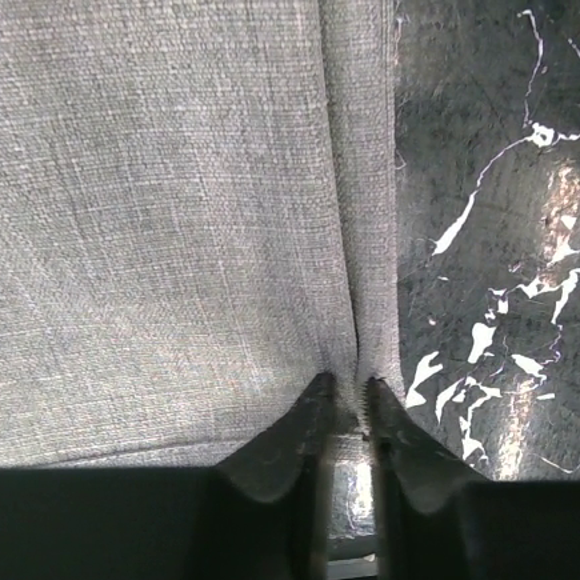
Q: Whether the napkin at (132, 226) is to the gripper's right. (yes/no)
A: no
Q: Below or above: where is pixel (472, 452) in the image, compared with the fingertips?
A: below
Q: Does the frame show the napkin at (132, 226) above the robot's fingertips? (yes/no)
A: yes
